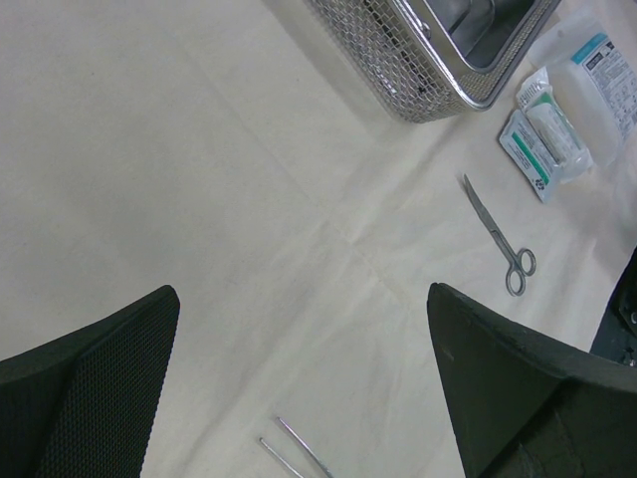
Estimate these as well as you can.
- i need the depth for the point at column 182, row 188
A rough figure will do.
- 10 inches
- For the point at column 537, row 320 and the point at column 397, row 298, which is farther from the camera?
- the point at column 537, row 320
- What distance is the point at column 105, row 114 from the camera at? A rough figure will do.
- 9 inches
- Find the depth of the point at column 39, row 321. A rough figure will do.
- 8 inches
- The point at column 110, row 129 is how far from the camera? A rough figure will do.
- 9 inches
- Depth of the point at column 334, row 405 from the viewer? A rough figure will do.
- 12 inches
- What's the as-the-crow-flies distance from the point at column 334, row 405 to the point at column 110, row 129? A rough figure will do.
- 9 inches
